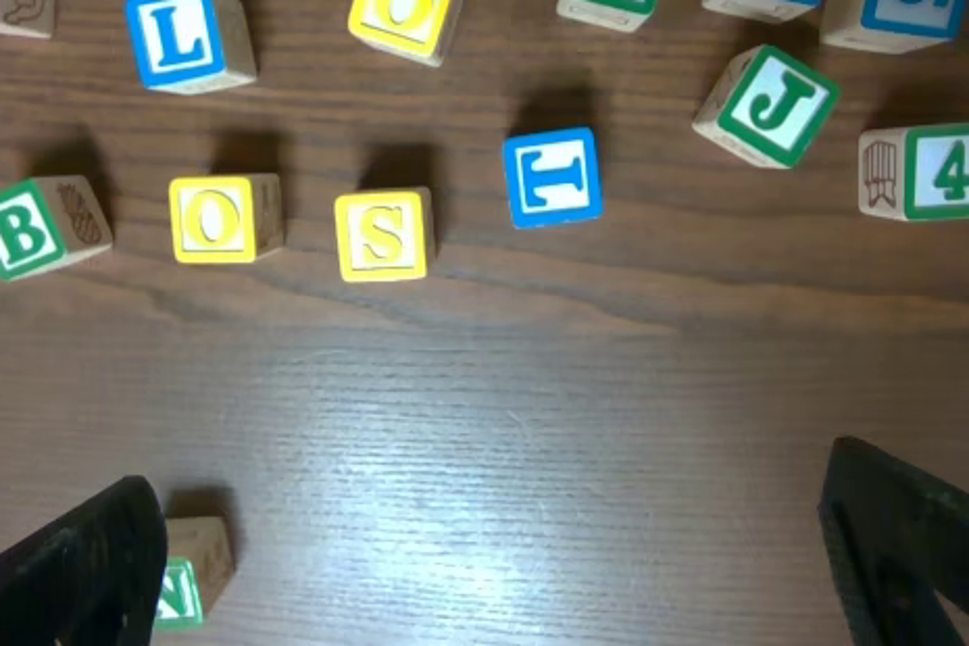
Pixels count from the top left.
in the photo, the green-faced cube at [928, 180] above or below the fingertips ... above
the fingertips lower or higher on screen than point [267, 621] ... higher
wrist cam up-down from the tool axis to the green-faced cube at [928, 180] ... 7 mm up
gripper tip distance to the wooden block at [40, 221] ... 217 mm
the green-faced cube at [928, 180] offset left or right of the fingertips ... 148 mm right
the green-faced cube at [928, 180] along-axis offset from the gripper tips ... 139 mm
